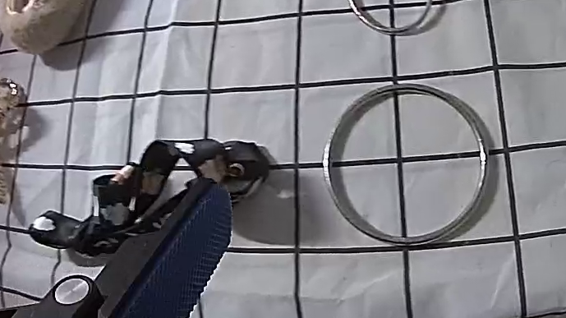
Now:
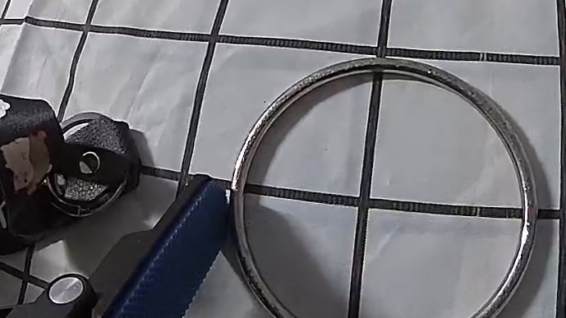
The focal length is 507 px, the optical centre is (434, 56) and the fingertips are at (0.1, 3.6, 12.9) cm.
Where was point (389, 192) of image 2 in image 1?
[412, 153]
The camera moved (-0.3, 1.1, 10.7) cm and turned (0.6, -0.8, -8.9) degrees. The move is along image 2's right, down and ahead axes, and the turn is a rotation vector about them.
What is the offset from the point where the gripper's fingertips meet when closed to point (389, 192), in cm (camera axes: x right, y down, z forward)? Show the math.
Same point in image 1: (412, 153)
Lens distortion: too large to triangulate
Depth: about 11.4 cm
Right of the camera = (x - centre x) * depth / focal length = (389 - 434) * 11.4 / 507 = -1.0 cm
Down from the camera = (y - centre y) * depth / focal length = (192 - 56) * 11.4 / 507 = 3.1 cm
From the fingertips = (right, down, depth) - fingertips = (-1.0, 3.1, 11.4) - (0.1, 3.6, 12.9) = (-1.1, -0.5, -1.5) cm
Is that point where the fingertips would close? yes
